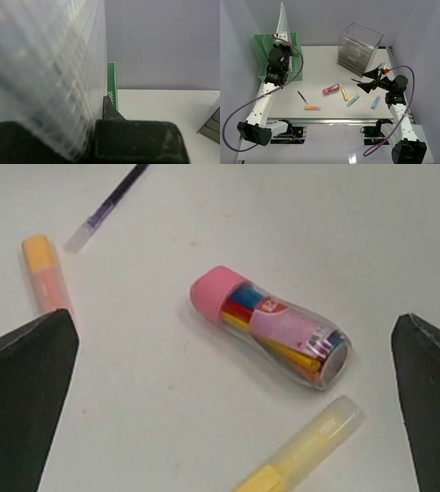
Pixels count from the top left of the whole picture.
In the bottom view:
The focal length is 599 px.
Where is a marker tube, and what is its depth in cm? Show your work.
Location: (273, 327)
Edge pixels: (201, 277), (341, 367)
Apparent span = √((341 - 201)² + (367 - 277)²) = 166 px
True span ≈ 12.7 cm
Distance = focal length × true span / apparent span = 599 × 12.7 / 166 = 45.8 cm
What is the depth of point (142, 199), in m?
0.584
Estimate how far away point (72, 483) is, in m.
0.403
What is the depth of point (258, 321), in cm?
43.2
